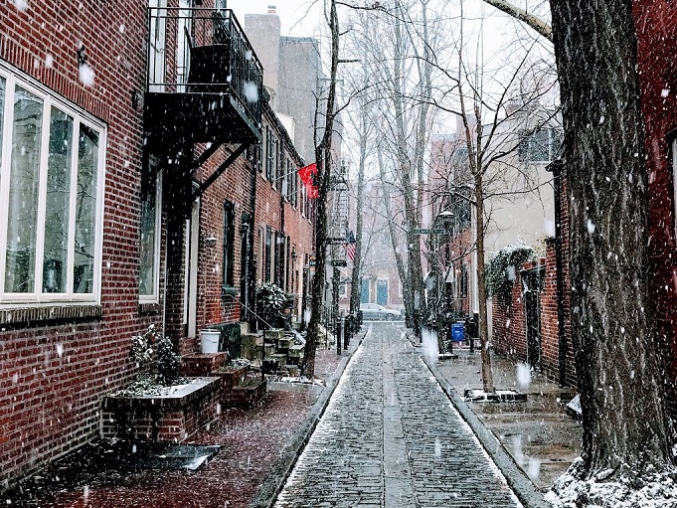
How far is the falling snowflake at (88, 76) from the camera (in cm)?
691.0
